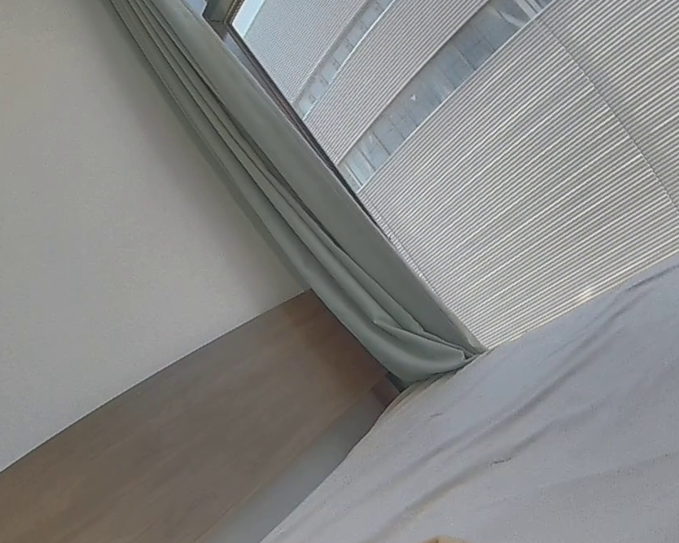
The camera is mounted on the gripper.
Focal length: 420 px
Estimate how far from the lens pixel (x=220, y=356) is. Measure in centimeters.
Depth: 116 cm.

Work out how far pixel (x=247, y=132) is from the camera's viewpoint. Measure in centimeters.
Depth: 135 cm.

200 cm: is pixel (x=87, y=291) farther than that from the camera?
nope

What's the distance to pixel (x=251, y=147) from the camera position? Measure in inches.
The depth is 54 in.

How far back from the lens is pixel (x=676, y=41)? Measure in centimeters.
The depth is 68 cm.

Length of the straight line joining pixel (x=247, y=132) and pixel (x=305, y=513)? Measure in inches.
Around 43 in, point to point.

